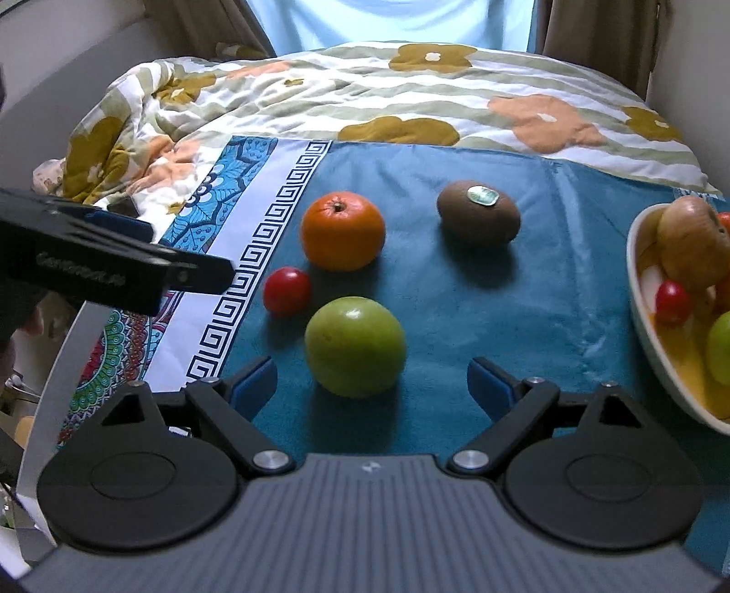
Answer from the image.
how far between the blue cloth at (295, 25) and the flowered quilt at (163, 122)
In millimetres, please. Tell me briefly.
868mm or so.
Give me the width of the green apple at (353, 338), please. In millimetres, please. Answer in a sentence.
That'd be about 51mm.
